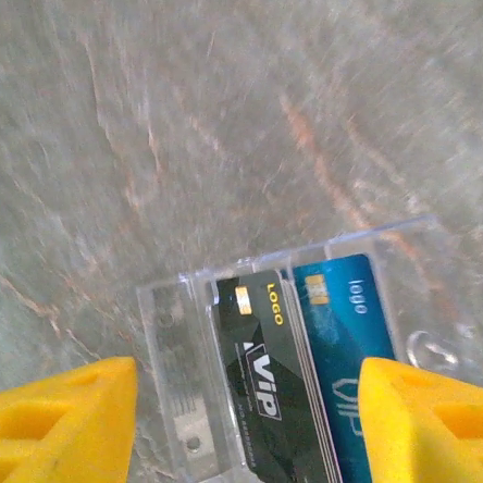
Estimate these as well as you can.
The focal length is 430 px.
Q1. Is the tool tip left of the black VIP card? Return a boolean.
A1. True

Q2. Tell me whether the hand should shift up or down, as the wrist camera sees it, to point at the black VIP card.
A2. Down

